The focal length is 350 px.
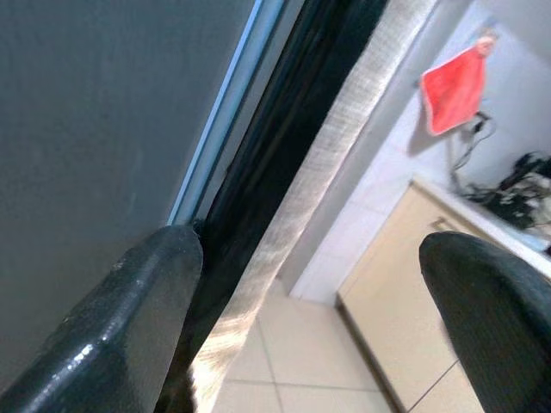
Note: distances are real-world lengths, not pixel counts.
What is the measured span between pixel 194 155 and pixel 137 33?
0.04 metres

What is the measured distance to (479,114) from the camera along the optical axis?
1.03m

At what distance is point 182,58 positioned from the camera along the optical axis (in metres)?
0.09

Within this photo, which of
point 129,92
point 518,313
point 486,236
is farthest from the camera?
point 486,236

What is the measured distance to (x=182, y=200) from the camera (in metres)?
0.10

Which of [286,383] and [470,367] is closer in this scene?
[470,367]

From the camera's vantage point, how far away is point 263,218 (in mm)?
95

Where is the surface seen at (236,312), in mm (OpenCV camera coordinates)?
(-13, 34, 108)

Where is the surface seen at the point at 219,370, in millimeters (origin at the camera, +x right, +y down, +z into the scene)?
(-20, 58, 121)

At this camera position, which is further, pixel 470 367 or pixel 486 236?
pixel 486 236

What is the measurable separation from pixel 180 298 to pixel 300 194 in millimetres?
41

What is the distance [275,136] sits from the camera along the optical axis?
0.09m

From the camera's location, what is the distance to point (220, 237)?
0.10 meters

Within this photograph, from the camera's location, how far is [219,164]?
3.86 inches

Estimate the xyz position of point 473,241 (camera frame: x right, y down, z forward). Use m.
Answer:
(0.048, 0.009, 0.084)

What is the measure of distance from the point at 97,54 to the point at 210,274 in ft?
0.21

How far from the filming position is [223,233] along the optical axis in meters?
0.10

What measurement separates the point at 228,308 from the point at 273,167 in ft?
0.15

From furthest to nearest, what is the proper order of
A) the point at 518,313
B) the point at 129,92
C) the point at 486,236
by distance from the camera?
the point at 486,236
the point at 129,92
the point at 518,313

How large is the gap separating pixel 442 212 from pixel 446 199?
5.3 centimetres

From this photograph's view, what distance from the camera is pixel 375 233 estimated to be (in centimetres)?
122.6
